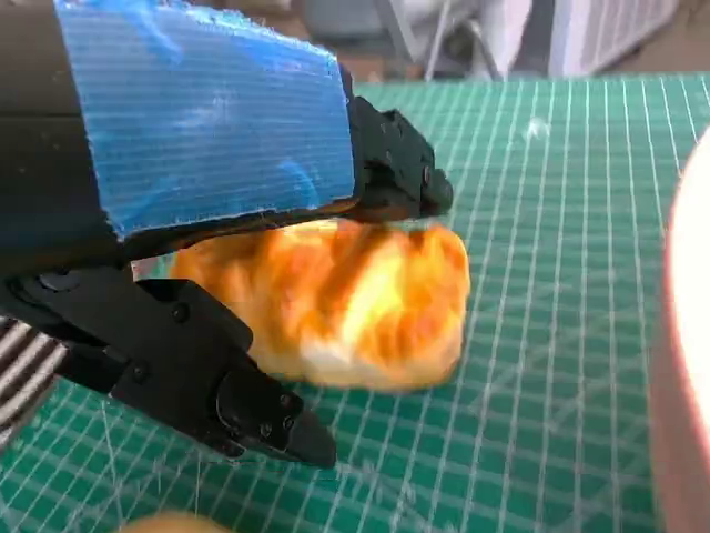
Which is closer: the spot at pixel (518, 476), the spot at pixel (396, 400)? spot at pixel (518, 476)
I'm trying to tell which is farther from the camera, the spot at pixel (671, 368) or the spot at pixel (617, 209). spot at pixel (617, 209)
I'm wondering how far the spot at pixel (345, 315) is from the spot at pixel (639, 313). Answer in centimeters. 11.1
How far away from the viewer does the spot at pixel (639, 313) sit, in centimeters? 15.9
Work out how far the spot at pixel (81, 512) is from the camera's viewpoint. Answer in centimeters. 15.0
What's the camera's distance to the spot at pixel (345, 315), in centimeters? 13.2
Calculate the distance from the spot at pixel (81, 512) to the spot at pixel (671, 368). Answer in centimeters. 18.1
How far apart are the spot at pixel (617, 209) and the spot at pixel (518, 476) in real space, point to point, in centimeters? 13.1
